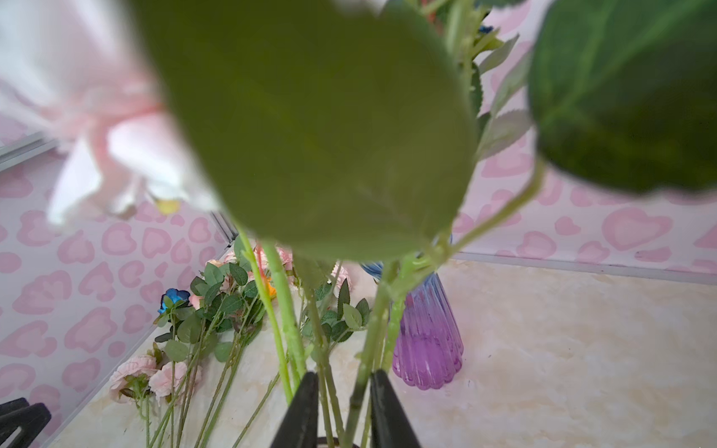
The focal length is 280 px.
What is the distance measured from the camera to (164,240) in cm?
70.0

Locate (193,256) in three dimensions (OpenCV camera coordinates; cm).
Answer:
(-46.8, 8.8, 77.1)

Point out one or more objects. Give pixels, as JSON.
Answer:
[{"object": "empty purple-and-blue glass vase", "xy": [426, 343]}]

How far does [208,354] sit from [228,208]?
0.56 meters

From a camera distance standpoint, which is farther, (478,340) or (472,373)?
(478,340)

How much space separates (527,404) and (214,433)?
0.43 metres

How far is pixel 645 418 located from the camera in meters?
0.32

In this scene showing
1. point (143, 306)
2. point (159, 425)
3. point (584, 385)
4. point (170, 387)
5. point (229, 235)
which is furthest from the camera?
point (229, 235)

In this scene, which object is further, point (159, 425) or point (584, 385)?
point (159, 425)

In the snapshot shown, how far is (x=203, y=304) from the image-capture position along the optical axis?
0.56 m

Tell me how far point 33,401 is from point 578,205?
1.01m

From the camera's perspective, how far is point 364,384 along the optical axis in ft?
0.37

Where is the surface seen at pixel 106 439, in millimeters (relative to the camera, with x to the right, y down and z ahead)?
(-416, 333, 439)

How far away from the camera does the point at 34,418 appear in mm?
191

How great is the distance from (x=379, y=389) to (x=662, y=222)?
1.776 feet

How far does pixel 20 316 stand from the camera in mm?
479

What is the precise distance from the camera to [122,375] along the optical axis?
18.08 inches

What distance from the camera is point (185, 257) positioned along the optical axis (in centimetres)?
75.0
